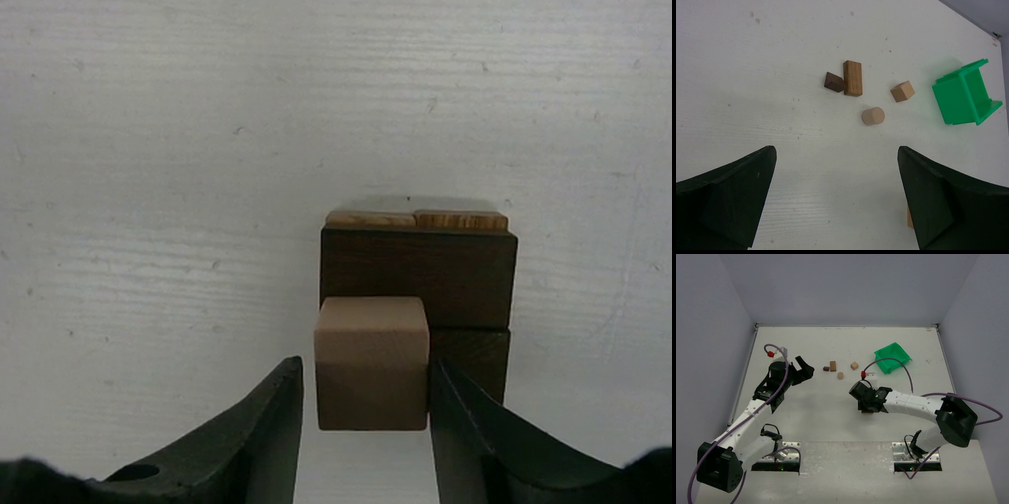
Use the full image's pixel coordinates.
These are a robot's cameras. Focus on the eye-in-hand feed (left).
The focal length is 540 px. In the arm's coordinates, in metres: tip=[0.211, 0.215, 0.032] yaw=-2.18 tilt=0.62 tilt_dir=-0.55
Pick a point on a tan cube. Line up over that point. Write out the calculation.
Tan cube: at (371, 364)
Going straight down, the gripper lands at: (368, 361)
Error right in the image ~ 0.001 m
Error up in the image ~ 0.001 m
Image right, in the arm's axes = (cos(yaw), sin(yaw)) = (cos(-2.18), sin(-2.18)) = (-0.572, -0.820)
Image up, in the arm's axes = (-sin(yaw), cos(yaw)) = (0.820, -0.572)
Move = error right * image right + error up * image up = 0.001 * (-0.572, -0.820) + 0.001 * (0.820, -0.572) = (0.000, -0.001) m
New position = tip + move = (0.211, 0.215) + (0.000, -0.001) = (0.211, 0.214) m
Length of the move = sqrt(0.000**2 + (-0.001)**2) = 0.001 m
Lined up before the move (within 0.02 m)? 0.001 < 0.02, so yes
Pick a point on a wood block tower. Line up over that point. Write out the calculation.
Wood block tower: at (419, 274)
Going straight down, the gripper lands at: (368, 361)
Error right in the image ~ 0.014 m
Error up in the image ~ 0.020 m
Image right, in the arm's axes = (cos(yaw), sin(yaw)) = (cos(-2.18), sin(-2.18)) = (-0.572, -0.820)
Image up, in the arm's axes = (-sin(yaw), cos(yaw)) = (0.820, -0.572)
Move = error right * image right + error up * image up = 0.014 * (-0.572, -0.820) + 0.020 * (0.820, -0.572) = (0.008, -0.023) m
New position = tip + move = (0.211, 0.215) + (0.008, -0.023) = (0.219, 0.192) m
Length of the move = sqrt(0.008**2 + (-0.023)**2) = 0.024 m
Lined up before the move (within 0.02 m)? 0.024 >= 0.02, so no
